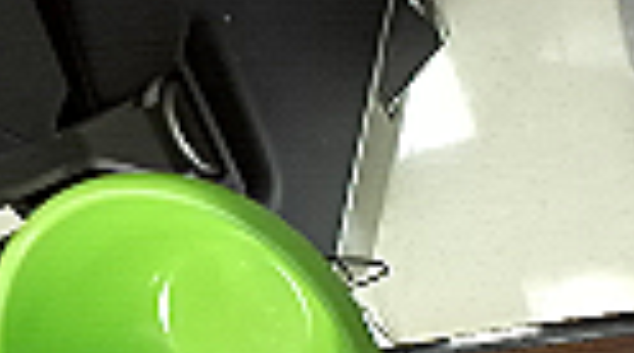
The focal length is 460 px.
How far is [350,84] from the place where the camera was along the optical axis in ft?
1.53

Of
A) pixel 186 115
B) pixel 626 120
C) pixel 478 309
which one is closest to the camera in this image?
pixel 186 115

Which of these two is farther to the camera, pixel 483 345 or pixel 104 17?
pixel 483 345

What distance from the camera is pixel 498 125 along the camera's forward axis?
0.75 meters

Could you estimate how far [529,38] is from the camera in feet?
2.33

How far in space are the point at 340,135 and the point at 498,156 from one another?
15.62 inches

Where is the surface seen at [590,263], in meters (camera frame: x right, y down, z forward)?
(0.442, 0.142, 0.771)

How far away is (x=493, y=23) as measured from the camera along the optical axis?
0.71 m

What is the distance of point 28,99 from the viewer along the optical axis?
0.60m

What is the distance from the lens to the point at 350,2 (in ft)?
1.49

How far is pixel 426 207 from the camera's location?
81.8 centimetres

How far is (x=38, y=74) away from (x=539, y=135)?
0.73 metres

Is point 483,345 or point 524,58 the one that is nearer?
point 524,58

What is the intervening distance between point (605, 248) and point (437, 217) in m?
0.26

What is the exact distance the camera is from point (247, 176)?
1.677 feet

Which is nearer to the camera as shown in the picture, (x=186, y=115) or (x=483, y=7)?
(x=186, y=115)

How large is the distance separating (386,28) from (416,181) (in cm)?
40.7

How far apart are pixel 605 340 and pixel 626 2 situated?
53.0 cm

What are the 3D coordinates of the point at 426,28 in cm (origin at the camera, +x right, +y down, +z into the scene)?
(11.5, -15.7, 50.3)

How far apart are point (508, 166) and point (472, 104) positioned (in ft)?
0.38

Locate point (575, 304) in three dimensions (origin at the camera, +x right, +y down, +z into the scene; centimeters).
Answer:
(43.1, 21.6, 79.2)

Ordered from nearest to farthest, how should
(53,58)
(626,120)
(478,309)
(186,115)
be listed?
1. (186,115)
2. (53,58)
3. (626,120)
4. (478,309)

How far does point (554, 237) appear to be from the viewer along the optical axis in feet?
2.54
